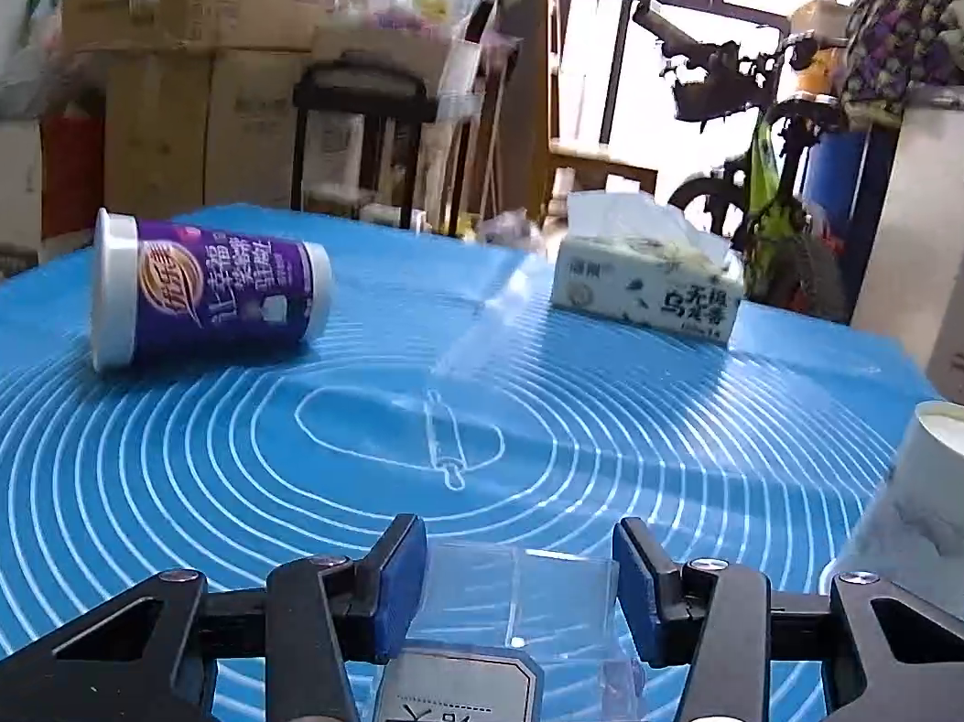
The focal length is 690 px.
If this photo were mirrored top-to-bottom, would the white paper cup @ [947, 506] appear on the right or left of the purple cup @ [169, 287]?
right
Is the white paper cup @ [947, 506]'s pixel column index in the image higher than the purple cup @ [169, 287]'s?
yes
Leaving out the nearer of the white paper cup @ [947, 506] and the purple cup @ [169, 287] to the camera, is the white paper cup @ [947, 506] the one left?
no
